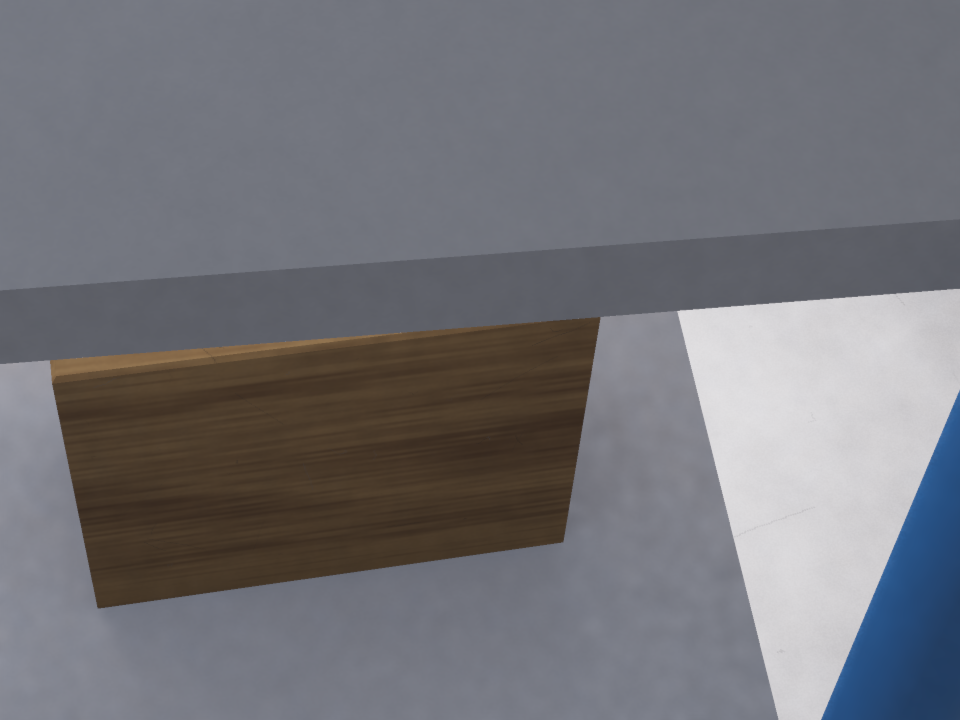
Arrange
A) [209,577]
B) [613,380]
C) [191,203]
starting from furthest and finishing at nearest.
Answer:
[613,380] → [209,577] → [191,203]

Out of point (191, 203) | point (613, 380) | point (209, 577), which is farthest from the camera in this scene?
point (613, 380)

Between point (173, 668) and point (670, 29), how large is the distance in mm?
193

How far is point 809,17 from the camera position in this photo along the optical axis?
0.737 ft

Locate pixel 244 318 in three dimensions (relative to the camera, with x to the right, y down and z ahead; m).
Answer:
(-0.024, -0.004, 0.205)

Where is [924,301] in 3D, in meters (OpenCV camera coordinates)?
(0.202, -0.027, 0.913)

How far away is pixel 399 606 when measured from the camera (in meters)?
0.382

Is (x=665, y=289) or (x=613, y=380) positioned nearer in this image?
(x=665, y=289)

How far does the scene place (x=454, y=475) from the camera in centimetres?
36.4

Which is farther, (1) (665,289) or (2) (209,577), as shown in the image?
(2) (209,577)

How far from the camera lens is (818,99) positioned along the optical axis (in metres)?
0.217

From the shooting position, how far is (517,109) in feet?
0.702

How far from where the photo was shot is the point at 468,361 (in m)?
0.337

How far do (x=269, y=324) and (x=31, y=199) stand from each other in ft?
0.089

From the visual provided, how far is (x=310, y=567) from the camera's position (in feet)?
1.248

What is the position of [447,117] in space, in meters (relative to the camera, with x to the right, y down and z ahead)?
(-0.003, -0.026, 0.213)

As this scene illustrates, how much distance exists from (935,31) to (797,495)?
0.635 metres

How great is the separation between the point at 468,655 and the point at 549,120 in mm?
183

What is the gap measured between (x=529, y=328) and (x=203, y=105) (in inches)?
5.04

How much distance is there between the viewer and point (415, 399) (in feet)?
1.124

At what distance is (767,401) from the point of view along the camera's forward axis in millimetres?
875

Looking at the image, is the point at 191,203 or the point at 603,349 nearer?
the point at 191,203

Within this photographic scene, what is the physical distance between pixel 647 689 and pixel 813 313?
0.551m
